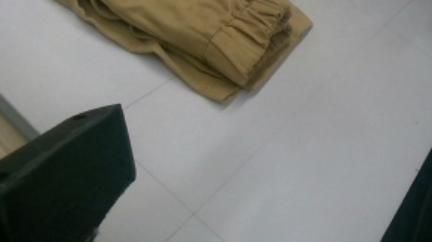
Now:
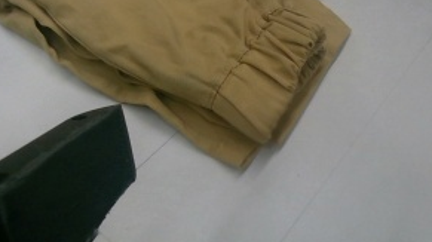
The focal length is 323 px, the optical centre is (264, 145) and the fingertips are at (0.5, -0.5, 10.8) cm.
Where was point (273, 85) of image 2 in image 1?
[251, 42]
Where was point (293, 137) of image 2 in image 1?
[264, 88]
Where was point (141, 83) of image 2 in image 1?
[150, 37]
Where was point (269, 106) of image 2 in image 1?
[247, 54]
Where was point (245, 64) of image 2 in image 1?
[231, 27]
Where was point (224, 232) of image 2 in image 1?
[208, 145]
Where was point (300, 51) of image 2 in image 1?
[272, 19]
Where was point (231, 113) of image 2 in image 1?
[218, 57]
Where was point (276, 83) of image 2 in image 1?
[253, 41]
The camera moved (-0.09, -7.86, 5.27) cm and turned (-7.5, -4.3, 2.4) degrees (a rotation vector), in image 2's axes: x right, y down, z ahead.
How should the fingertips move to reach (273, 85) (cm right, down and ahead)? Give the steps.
Same point in image 1: (251, 42)
Lens distortion: small
Without the rotation = (251, 42) rotated by (7.5, 4.3, -2.4) degrees = (270, -7)
Disparity in y = -7 - 85 = -92 px
Pixels from centre = -7 - 145 = -152 px
Depth = (focal length * move down - pixels from centre * move ahead) / disparity = (323 * (-7.86) - (-152) * 5.27) / (-92) = (-2538.78 - (-801.04)) / (-92) = -1737.74 / (-92) = 18.9 cm
Right of the camera = (x - centre x) * depth / focal length = (273 - 264) * 18.9 / 323 = 0.5 cm
Down from the camera = (y - centre y) * depth / focal length = (85 - 145) * 18.9 / 323 = -3.5 cm
Offset = (right, down, depth) - fingertips = (0.5, -3.5, 18.9) - (0.5, -0.5, 10.8) = (0.0, -3.0, 8.1) cm
If I closed now, would that point be between the fingertips? no
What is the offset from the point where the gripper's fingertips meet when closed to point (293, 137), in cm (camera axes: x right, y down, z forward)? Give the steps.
Same point in image 1: (264, 88)
Lens distortion: small
Without the rotation = (264, 88) rotated by (7.5, 4.3, -2.4) degrees = (285, 42)
Disparity in y = 42 - 137 = -95 px
Pixels from centre = 42 - 145 = -103 px
Depth = (focal length * move down - pixels from centre * move ahead) / disparity = (323 * (-7.86) - (-103) * 5.27) / (-95) = (-2538.78 - (-542.81)) / (-95) = -1995.97 / (-95) = 21.0 cm
Right of the camera = (x - centre x) * depth / focal length = (293 - 264) * 21.0 / 323 = 1.9 cm
Down from the camera = (y - centre y) * depth / focal length = (137 - 145) * 21.0 / 323 = -0.5 cm
Offset = (right, down, depth) - fingertips = (1.9, -0.5, 21.0) - (0.5, -0.5, 10.8) = (1.4, 0.0, 10.2) cm
If I closed now, would that point be between the fingertips? no
